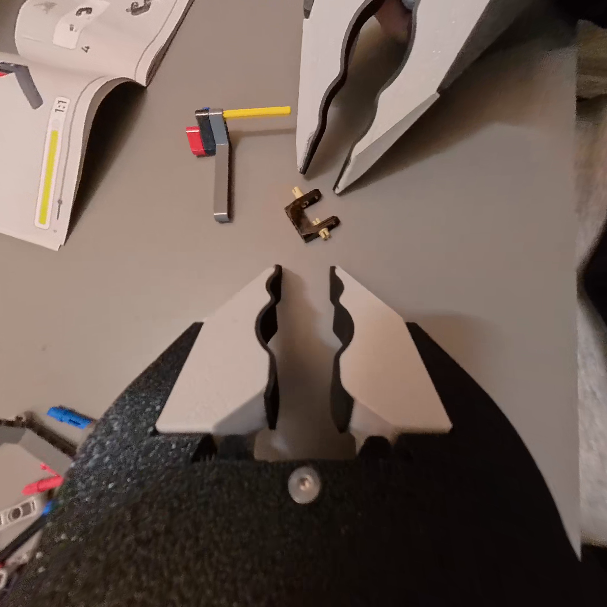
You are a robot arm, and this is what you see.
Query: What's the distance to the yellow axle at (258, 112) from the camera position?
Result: 15.7 centimetres
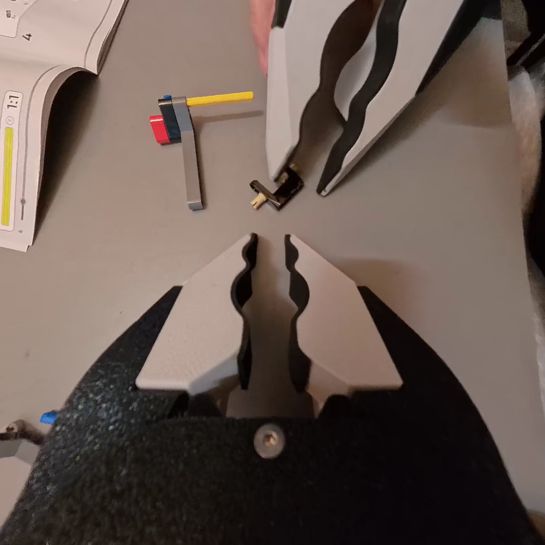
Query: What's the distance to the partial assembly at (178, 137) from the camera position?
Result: 15.9 centimetres
